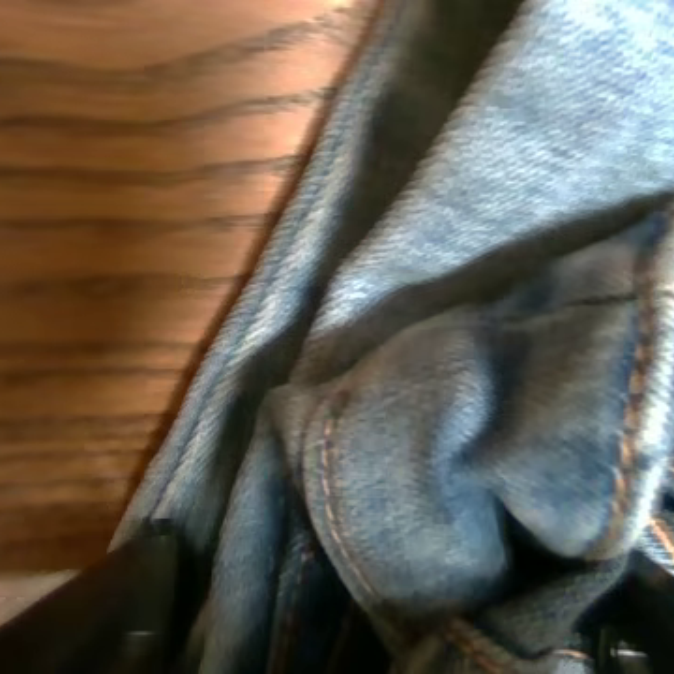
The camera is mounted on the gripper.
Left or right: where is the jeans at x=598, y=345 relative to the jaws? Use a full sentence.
To center on the jeans at x=598, y=345, the arm must translate right.
